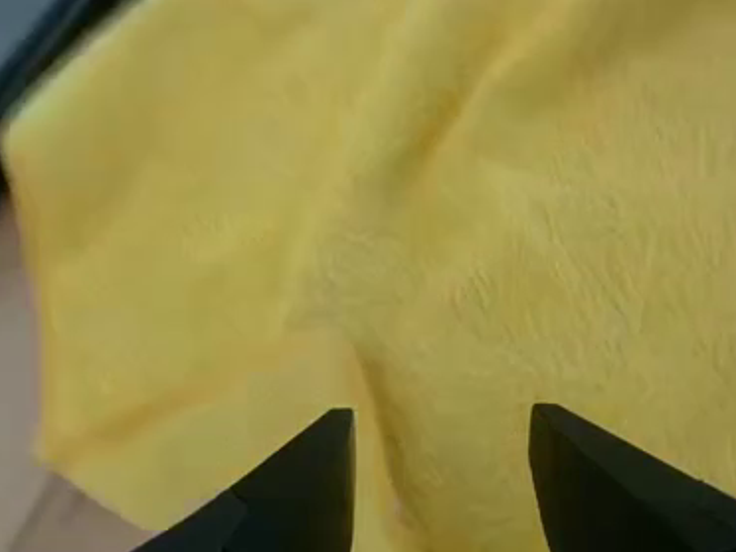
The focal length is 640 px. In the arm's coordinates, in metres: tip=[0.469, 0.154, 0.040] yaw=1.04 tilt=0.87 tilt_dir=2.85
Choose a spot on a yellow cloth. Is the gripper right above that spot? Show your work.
Yellow cloth: pixel (388, 196)
Going straight down, the gripper lands at: (469, 479)
Error right in the picture: about -0.014 m
Error up in the picture: about 0.069 m
Picture right, in the arm's axes = (cos(yaw), sin(yaw)) = (cos(1.04), sin(1.04)) = (0.506, 0.862)
Picture up, in the arm's axes = (-sin(yaw), cos(yaw)) = (-0.862, 0.506)
Move = error right * picture right + error up * picture up = -0.014 * (0.506, 0.862) + 0.069 * (-0.862, 0.506) = (-0.067, 0.023) m
Goal = tip + move = (0.469, 0.154) + (-0.067, 0.023) = (0.402, 0.177) m
Length of the move = sqrt((-0.067)^2 + 0.023^2) = 0.071 m
Lined up (within 0.02 m)? 0.071 >= 0.02, so no
